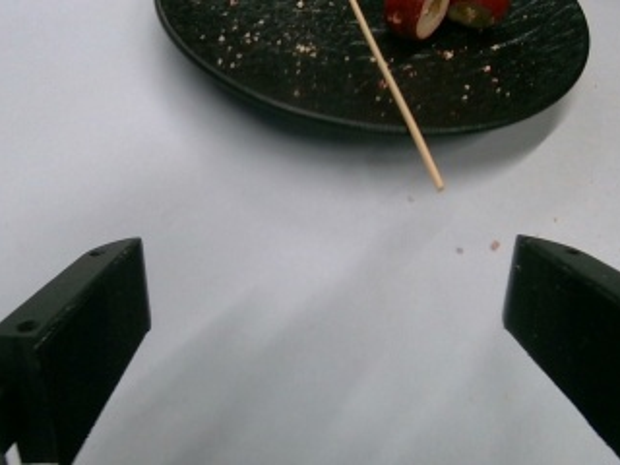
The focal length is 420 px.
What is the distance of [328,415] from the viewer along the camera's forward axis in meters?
0.121

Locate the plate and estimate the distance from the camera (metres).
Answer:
[278, 78], 0.171 metres

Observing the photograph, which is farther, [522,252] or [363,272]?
[363,272]

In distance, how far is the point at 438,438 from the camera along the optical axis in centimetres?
12.1

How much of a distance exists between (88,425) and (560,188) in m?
0.186

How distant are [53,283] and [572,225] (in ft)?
0.580

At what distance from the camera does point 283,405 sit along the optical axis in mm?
121

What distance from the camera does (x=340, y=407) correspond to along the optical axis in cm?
12.3

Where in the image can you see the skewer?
[394, 92]

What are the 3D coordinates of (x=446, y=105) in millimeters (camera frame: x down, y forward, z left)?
(-51, 174, -55)

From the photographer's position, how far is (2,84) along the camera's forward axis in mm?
178

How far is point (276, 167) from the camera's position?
168 millimetres

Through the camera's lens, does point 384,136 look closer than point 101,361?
No

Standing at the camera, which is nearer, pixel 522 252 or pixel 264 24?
pixel 522 252

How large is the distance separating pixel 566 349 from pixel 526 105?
123 millimetres

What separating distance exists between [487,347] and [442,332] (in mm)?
14

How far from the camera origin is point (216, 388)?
0.121m

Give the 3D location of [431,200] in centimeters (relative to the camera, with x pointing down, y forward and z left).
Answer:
(-1.2, 16.7, -4.7)

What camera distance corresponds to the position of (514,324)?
0.097m
